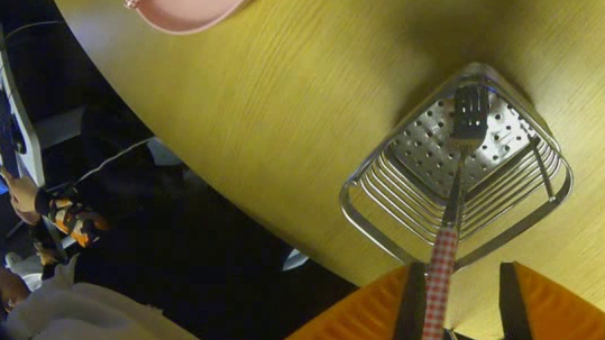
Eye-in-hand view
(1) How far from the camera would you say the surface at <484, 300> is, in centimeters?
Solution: That's 28.5 centimeters.
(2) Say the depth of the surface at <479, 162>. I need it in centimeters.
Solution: 23.0 centimeters or so.
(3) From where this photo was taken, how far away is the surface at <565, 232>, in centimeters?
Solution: Its depth is about 22.7 centimeters.
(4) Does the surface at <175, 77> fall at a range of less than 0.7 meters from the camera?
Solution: Yes
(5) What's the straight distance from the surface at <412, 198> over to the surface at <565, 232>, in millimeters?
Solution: 126 millimeters or so.
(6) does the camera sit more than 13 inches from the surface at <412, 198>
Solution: No
